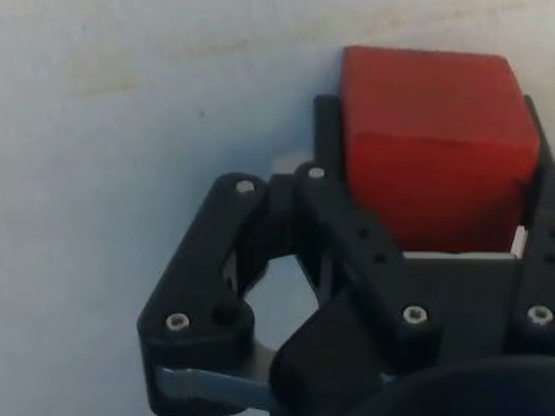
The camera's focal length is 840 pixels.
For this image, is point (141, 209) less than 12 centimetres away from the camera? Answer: no
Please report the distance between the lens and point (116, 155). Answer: 27.6 centimetres
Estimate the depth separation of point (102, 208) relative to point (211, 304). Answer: 12.4 centimetres
